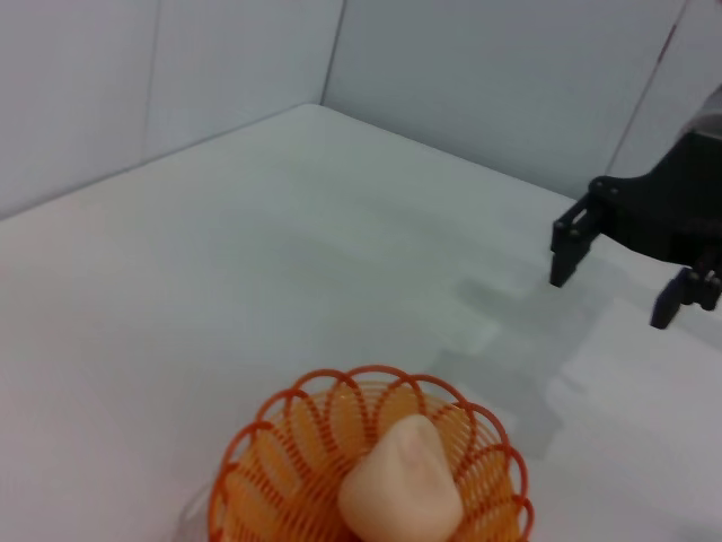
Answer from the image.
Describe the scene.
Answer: An orange woven basket with a looped rim sits at the bottom of the view, holding a pale, rounded object. Black gripper fingers reach in from the right, casting a soft shadow on the plain white surface. Pale panels stand behind it.
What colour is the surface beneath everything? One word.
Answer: White
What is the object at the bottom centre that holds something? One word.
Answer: Basket
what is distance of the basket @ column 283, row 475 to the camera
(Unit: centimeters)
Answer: 31.8 cm
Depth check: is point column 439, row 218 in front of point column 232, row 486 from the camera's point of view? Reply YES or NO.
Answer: NO
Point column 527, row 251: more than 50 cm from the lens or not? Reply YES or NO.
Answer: YES
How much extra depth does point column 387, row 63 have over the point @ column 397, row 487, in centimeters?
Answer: 62.7 cm
